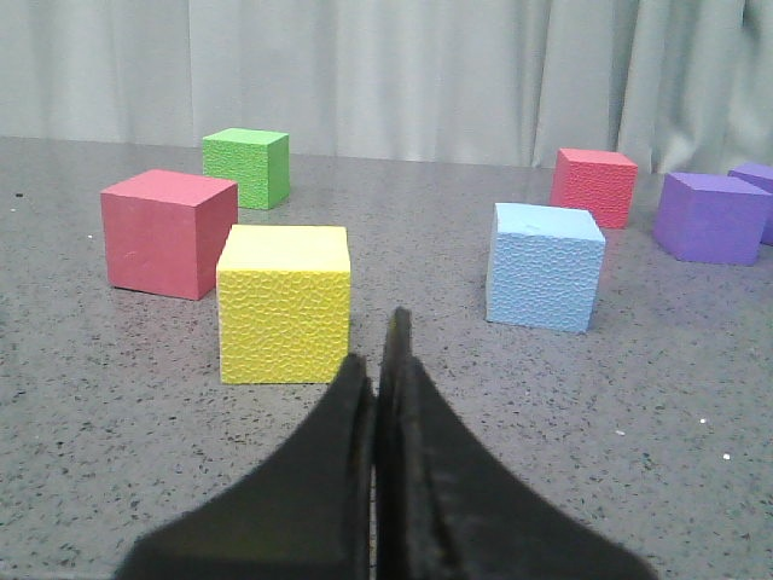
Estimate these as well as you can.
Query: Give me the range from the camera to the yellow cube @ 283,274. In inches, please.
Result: roughly 10.4 inches
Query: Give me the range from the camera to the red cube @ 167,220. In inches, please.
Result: roughly 13.6 inches
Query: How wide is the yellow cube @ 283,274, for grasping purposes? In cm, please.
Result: roughly 5.8 centimeters
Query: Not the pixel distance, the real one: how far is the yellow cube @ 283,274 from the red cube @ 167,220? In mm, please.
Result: roughly 119 millimeters
